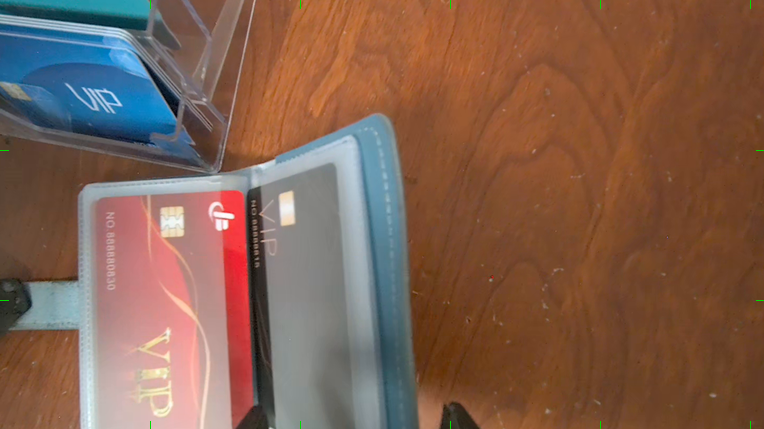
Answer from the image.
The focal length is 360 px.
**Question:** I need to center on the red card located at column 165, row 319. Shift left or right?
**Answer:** Left

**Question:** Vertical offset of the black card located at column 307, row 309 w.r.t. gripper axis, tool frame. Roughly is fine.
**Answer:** Up 2 cm

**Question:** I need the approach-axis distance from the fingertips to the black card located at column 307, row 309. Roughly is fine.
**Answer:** 2 cm

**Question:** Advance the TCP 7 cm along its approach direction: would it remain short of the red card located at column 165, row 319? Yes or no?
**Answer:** No

